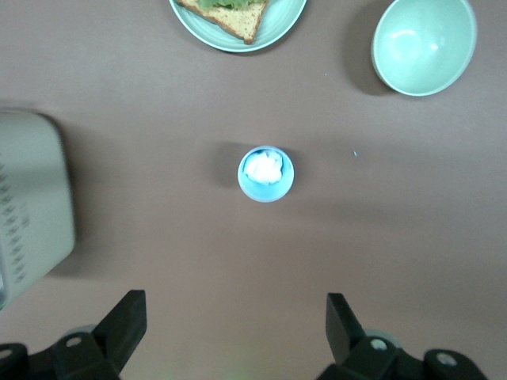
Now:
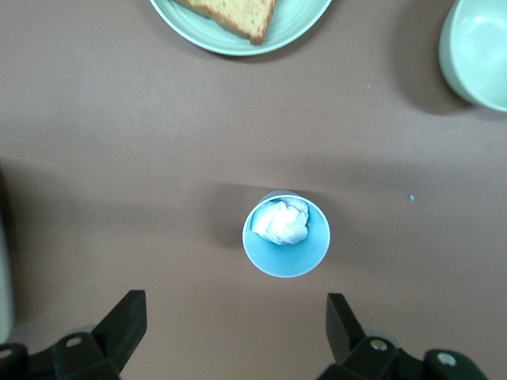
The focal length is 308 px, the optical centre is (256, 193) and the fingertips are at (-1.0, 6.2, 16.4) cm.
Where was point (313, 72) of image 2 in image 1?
[287, 64]
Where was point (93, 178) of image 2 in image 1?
[131, 137]
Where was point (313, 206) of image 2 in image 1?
[285, 156]
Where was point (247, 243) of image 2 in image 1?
[240, 180]
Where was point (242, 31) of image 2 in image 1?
[238, 35]
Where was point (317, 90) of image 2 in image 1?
[290, 76]
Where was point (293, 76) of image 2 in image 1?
[273, 66]
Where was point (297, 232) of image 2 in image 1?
[274, 174]
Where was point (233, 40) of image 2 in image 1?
[232, 40]
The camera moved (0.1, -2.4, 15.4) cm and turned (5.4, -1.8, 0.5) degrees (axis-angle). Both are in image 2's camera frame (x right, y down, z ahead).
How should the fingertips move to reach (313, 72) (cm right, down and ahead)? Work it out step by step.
Same point in image 1: (287, 64)
Lens distortion: small
Without the rotation = (287, 64) rotated by (-5.4, 1.8, -0.5) degrees = (295, 96)
Shift in y = 96 − 72 = 24 px
Pixels from centre = 96 − 193 = -97 px
Depth = (focal length × move down − pixels from centre × move ahead) / shift = (308 × (-2.4) − (-97) × 15.4) / 24 = (-739.2 − (-1493.8)) / 24 = 754.6 / 24 = 31.4 cm
Right of the camera = (x − centre x) × depth / focal length = (313 − 256) × 31.4 / 308 = 5.8 cm
Down from the camera = (y − centre y) × depth / focal length = (72 − 193) × 31.4 / 308 = -12.3 cm
From the fingertips = (right, down, depth) − fingertips = (5.8, -12.3, 31.4) − (-1.0, 6.2, 16.4) = (6.8, -18.5, 15.0) cm
If I closed now, would that point be between the fingertips? no
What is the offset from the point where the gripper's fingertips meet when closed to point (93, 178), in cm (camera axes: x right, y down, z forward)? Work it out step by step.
Same point in image 1: (131, 137)
Lens distortion: small
Without the rotation = (131, 137) rotated by (-5.4, 1.8, -0.5) degrees = (143, 168)
Shift in x = 143 − 93 = 50 px
Pixels from centre = 143 − 256 = -113 px
Depth = (focal length × move right − pixels from centre × move ahead) / shift = (308 × 0.1 − (-113) × 15.4) / 50 = (30.8 − (-1740.2)) / 50 = 1771 / 50 = 35.4 cm
Right of the camera ≈ -18.9 cm
Down from the camera ≈ -1.7 cm
From the fingertips = (right, down, depth) − fingertips = (-18.9, -1.7, 35.4) − (-1.0, 6.2, 16.4) = (-17.9, -7.9, 19.0) cm
If I closed now, would that point be between the fingertips? no
